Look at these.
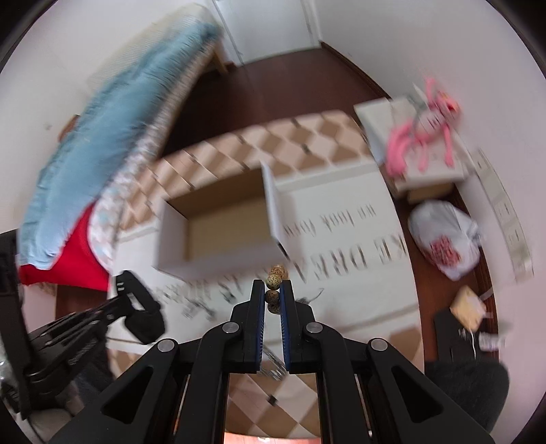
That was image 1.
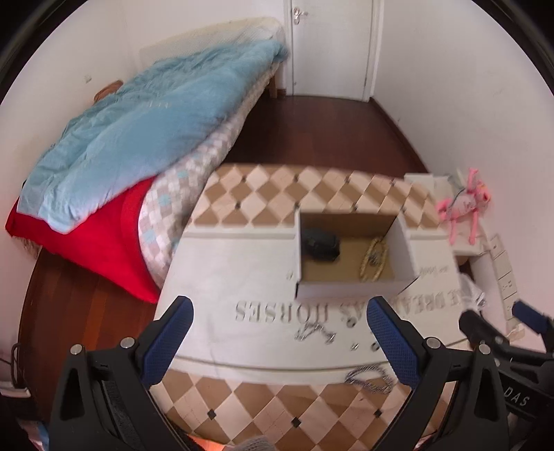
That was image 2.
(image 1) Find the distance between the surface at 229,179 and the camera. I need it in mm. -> 303
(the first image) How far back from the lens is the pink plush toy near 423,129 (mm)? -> 538
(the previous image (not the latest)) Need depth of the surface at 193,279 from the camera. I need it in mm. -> 317
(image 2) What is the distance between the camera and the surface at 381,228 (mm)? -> 352
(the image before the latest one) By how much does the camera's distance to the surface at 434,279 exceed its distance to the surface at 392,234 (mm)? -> 307
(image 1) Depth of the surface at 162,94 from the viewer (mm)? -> 645
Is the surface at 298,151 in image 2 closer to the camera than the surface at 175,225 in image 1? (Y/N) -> N
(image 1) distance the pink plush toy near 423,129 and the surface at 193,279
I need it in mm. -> 831
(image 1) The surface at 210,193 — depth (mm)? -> 320
